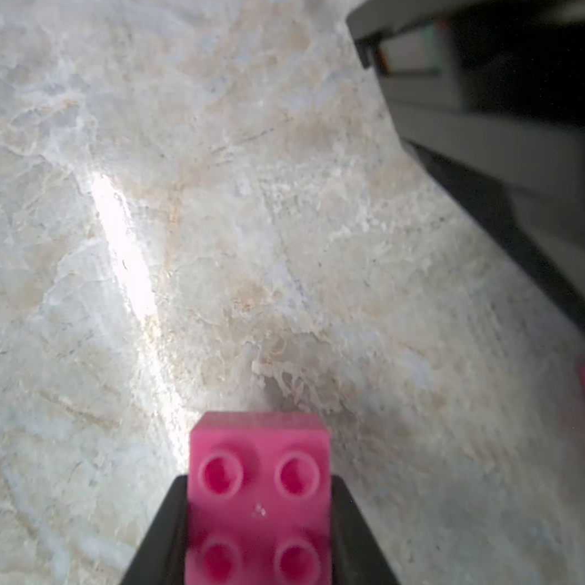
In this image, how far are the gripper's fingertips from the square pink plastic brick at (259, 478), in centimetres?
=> Looks like 1.3 cm.
